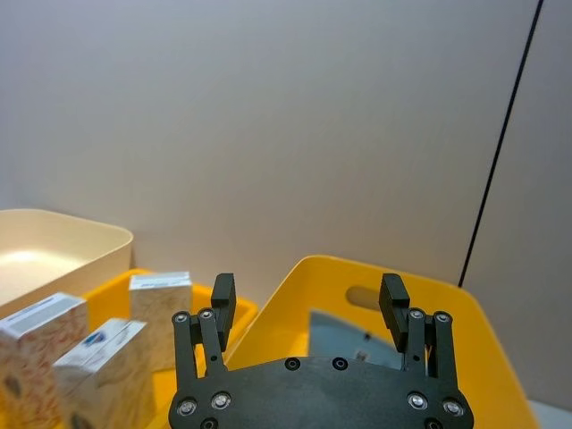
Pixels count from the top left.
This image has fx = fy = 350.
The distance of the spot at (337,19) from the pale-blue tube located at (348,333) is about 13 inches.
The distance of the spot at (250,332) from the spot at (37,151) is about 20 inches.
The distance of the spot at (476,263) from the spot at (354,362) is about 13 inches.
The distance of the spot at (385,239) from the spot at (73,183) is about 19 inches.
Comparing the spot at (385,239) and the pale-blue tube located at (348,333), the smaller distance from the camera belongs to the pale-blue tube located at (348,333).
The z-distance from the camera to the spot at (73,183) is 22 inches.
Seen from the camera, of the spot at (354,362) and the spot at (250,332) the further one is the spot at (250,332).
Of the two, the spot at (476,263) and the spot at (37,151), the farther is the spot at (37,151).
